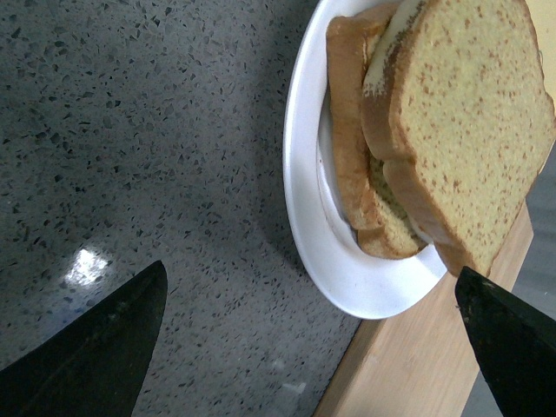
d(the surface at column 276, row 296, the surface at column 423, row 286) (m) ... 0.10
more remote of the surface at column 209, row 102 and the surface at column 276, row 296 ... surface at column 276, row 296
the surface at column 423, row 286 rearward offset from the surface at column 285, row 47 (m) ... 0.07
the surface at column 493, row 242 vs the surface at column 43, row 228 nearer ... surface at column 43, row 228
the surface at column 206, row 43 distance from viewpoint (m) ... 0.13
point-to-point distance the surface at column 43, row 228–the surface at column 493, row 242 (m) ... 0.20
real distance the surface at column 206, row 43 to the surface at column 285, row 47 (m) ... 0.04
